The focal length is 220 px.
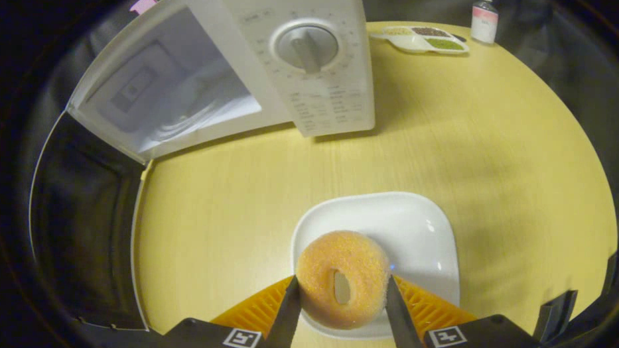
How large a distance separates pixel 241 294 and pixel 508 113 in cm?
42.2

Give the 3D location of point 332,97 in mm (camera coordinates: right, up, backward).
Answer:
(18, 76, -175)

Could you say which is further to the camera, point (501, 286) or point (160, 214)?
point (160, 214)

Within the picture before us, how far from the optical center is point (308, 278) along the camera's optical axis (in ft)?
0.386

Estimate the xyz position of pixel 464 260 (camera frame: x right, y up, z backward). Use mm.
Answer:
(134, -85, -135)

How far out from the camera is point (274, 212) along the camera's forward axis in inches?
8.53

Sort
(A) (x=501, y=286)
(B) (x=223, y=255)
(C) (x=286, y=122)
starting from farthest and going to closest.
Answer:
(C) (x=286, y=122) → (B) (x=223, y=255) → (A) (x=501, y=286)

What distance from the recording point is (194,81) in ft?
1.078

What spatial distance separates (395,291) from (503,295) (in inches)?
5.36

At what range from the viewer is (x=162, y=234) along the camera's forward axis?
0.263m

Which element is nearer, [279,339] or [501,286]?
[279,339]

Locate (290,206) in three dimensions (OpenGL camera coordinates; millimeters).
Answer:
(-19, -37, -214)

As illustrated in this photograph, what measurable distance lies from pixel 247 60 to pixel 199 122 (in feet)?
0.489

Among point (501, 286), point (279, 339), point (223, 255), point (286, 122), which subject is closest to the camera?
point (279, 339)

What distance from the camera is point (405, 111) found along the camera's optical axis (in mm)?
228

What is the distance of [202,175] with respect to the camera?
0.283 meters

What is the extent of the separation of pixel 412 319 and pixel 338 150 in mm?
193

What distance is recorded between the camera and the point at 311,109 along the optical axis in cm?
18.9

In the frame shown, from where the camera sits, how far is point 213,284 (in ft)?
0.653

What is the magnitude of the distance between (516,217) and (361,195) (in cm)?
16.7

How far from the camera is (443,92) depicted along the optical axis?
0.225 metres

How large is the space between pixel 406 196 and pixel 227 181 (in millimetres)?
211
